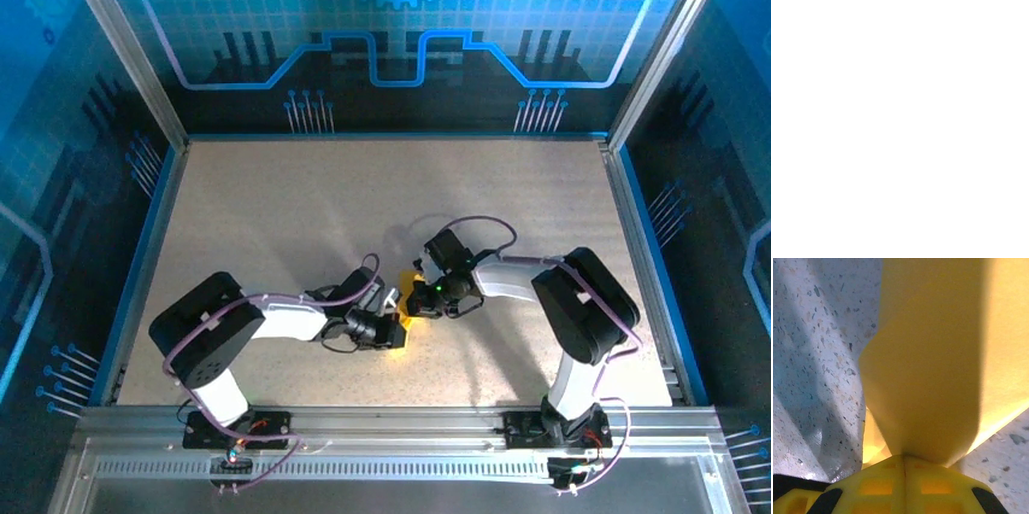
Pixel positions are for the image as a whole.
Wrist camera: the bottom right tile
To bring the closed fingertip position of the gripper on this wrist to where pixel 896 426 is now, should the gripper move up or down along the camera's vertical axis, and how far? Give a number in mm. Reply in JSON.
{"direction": "up", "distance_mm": 19}

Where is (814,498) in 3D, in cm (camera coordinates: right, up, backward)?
(-4.7, -6.1, -11.2)

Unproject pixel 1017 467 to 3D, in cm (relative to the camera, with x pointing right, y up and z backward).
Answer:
(3.6, -2.5, -6.3)

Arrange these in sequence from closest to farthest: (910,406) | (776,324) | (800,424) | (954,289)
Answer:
1. (954,289)
2. (910,406)
3. (776,324)
4. (800,424)

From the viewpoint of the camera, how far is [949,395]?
65 mm

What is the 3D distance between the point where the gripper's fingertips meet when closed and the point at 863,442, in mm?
26

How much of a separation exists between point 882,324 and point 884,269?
1.8 cm

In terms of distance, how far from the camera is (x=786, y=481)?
0.111 m

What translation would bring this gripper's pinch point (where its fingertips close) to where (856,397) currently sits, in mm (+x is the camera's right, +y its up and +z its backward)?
(-24, 30, -7)

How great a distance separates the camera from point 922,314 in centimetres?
6.3

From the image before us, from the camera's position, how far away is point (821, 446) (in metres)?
0.139

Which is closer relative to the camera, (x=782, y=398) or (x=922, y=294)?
(x=922, y=294)

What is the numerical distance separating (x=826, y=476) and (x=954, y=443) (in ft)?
0.380

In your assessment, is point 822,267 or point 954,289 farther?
point 822,267

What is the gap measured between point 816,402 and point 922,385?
0.259ft

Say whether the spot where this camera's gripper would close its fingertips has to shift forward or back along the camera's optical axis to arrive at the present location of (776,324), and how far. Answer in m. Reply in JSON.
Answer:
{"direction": "forward", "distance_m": 0.031}

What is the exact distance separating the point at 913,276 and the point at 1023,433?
0.184 feet

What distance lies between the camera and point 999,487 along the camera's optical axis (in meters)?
0.069

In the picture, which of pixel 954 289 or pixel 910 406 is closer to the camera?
pixel 954 289

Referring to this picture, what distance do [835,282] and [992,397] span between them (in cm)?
7.4

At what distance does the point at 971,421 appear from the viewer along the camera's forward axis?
63 millimetres

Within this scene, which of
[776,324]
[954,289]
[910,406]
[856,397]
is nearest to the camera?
[954,289]

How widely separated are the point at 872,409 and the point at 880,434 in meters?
0.013

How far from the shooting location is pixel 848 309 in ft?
0.280

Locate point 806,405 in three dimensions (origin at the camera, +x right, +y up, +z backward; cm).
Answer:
(-6.0, -1.2, -13.3)

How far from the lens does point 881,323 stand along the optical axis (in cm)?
7.6

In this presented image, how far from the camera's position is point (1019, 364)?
0.171 feet
